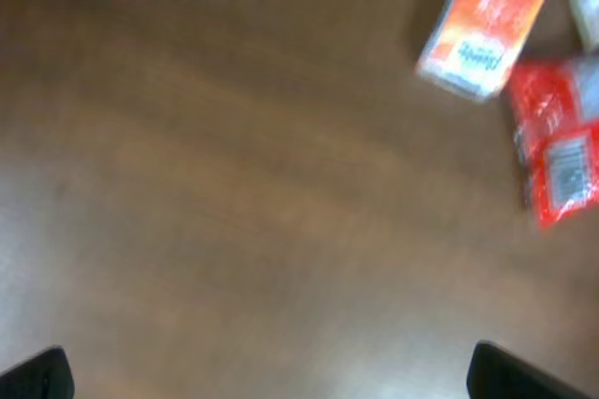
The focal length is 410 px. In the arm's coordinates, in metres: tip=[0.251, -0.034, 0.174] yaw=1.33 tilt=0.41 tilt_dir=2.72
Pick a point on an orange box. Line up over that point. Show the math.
Orange box: at (482, 45)
Spot straight below the gripper: (251, 258)
Gap right in the picture ≈ 0.147 m
Gap up in the picture ≈ 0.142 m
Picture right, in the arm's axes = (cos(yaw), sin(yaw)) = (cos(1.33), sin(1.33)) = (0.238, 0.971)
Picture up, in the arm's axes = (-sin(yaw), cos(yaw)) = (-0.971, 0.238)
Move = gap right · picture right + gap up · picture up = 0.147 · (0.238, 0.971) + 0.142 · (-0.971, 0.238) = (-0.103, 0.177) m
Target = tip + move = (0.251, -0.034) + (-0.103, 0.177) = (0.148, 0.143) m
Distance to move = √((-0.103)² + 0.177²) = 0.205 m
Lined up already (within 0.02 m)? 0.205 ≥ 0.02, so no
